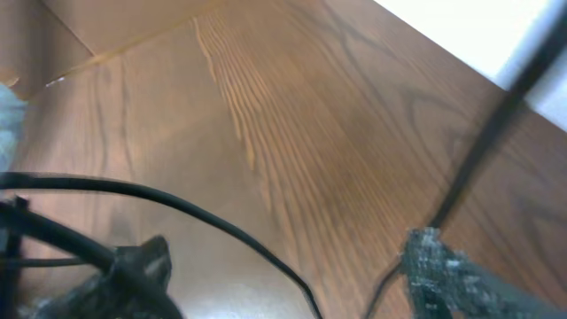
What's the z-distance of the spot at (508, 149) from the camera? Report lengths in mm. The camera is 333mm from the spot at (508, 149).
If I'm looking through this camera, how far away is the spot at (64, 21)? Report lengths in mm. 638mm or so.
Guess how far the spot at (12, 128) is from the lens. Report lengths in mm. 675mm, roughly.
What's the camera depth reading for the spot at (320, 260)? Report lengths in mm. About 320mm from the camera.
Can you tell if the spot at (552, 285) is more than 400mm away from the camera? Reply YES or NO. NO
